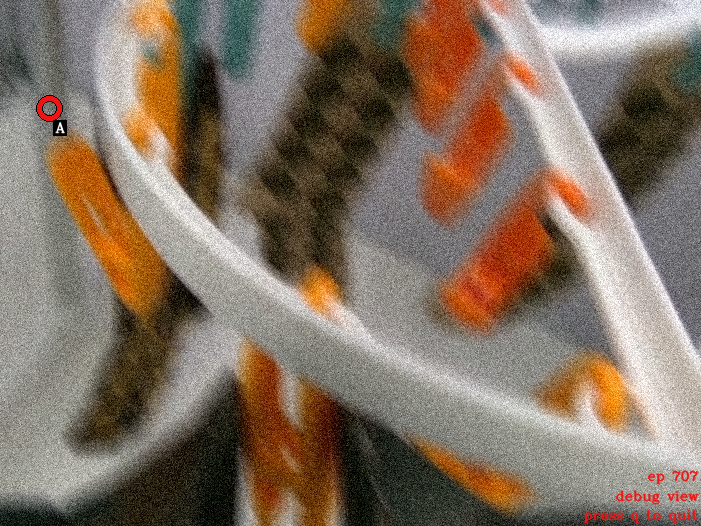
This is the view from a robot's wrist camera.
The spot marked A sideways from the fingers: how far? left 15.5 cm
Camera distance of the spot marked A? roughly 37.7 cm
